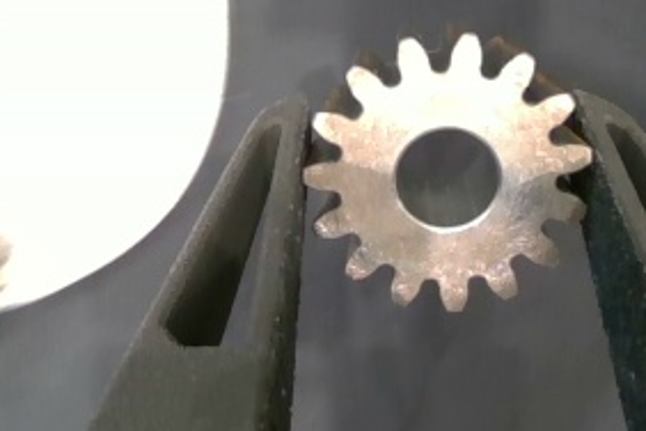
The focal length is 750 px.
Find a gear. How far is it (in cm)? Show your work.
Position in the image: (436, 102)
Opposite edges: (430, 278), (470, 36)
Size in pixels = sqrt((470 - 430)^2 + (278 - 36)^2) = 245 px
True size: about 3.6 cm
Depth = focal length * true size / size in pixels = 750 * 3.6 / 245 = 11.0 cm
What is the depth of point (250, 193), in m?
0.098
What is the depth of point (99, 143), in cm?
17.2
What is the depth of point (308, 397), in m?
0.195
